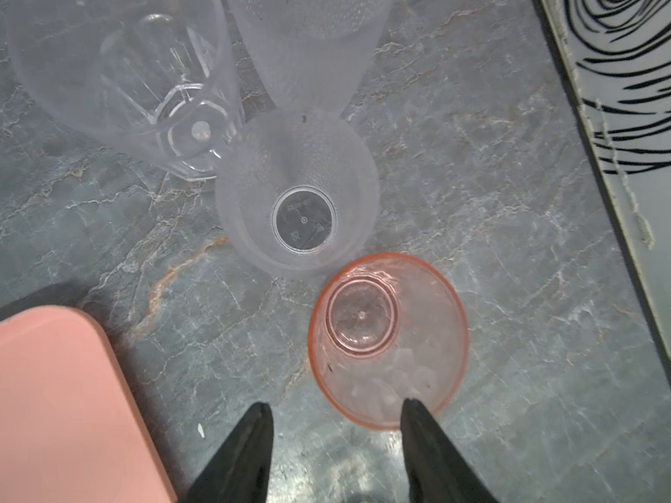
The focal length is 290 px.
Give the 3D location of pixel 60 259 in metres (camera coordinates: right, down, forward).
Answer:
(-0.184, 0.005, 0.193)

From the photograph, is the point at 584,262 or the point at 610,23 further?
the point at 610,23

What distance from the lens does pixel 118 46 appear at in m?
0.205

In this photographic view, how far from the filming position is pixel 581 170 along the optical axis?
0.229m

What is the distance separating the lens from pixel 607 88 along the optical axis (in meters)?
0.260

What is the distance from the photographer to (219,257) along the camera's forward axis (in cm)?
20.2

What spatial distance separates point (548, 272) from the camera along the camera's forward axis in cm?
22.2

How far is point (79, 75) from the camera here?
0.201 metres

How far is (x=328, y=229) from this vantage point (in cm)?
20.9

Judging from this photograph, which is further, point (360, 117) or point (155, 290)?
point (360, 117)

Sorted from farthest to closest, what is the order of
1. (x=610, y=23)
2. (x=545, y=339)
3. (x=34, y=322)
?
(x=610, y=23)
(x=545, y=339)
(x=34, y=322)

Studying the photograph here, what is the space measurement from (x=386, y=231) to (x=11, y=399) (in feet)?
0.864

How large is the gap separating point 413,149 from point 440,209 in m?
0.048

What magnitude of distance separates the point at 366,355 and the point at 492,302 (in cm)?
10.2

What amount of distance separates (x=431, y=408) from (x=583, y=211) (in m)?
0.187

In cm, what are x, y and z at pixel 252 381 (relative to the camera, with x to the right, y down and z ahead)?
(-5.7, 8.3, 19.9)

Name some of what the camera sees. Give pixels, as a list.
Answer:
- frosted glass [298,195]
- pink glass [388,343]

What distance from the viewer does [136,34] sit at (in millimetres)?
206
